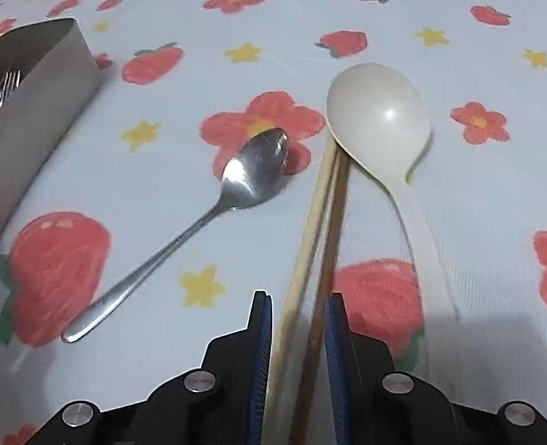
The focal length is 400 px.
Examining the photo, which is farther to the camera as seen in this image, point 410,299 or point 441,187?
point 441,187

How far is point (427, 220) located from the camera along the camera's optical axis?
0.170 meters

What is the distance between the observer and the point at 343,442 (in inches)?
2.75

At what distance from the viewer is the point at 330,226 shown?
176 millimetres

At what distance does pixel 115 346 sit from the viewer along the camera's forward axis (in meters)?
0.159

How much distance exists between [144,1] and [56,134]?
201mm

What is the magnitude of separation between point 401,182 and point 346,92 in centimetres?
5.3

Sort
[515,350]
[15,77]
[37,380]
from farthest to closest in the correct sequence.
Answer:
[15,77] > [37,380] > [515,350]

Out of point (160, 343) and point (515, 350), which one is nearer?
point (515, 350)

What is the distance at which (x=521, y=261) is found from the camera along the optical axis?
0.496ft

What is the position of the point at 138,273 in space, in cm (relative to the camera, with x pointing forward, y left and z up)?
(17.8, 6.3, -2.4)

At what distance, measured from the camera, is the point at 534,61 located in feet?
0.732

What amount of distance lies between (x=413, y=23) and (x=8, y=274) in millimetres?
320

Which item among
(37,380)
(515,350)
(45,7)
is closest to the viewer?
(515,350)

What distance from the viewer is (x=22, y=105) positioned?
7.95 inches

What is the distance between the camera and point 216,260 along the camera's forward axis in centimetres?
17.6

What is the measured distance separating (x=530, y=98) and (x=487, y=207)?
9.8cm

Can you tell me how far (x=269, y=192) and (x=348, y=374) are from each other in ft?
0.386

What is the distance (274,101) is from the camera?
228mm

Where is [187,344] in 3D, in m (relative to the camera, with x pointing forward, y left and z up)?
(0.156, 0.036, -0.050)

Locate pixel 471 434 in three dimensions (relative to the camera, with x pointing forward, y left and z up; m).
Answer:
(0.065, -0.039, -0.044)

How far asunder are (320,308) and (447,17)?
0.823ft
